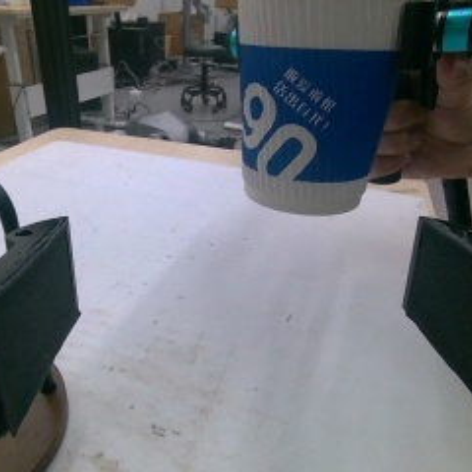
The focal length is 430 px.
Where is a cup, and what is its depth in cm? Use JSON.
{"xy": [317, 101], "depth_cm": 16.3}
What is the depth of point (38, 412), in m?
0.22
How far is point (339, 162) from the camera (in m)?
0.18
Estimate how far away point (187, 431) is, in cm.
22.2
